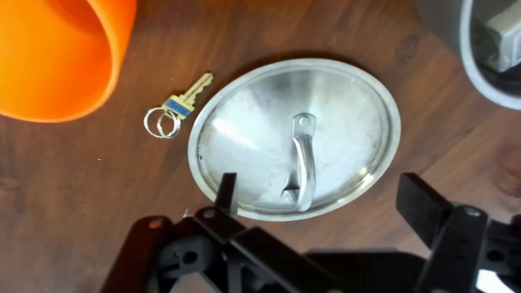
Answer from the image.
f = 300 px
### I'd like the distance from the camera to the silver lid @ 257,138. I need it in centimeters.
The depth of the silver lid @ 257,138 is 26.1 cm.

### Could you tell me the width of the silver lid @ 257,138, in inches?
The breadth of the silver lid @ 257,138 is about 7.4 in.

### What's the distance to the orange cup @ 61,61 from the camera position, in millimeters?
The depth of the orange cup @ 61,61 is 164 mm.

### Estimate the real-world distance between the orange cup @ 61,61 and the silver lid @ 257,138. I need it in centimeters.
The actual distance between the orange cup @ 61,61 and the silver lid @ 257,138 is close to 14.8 cm.

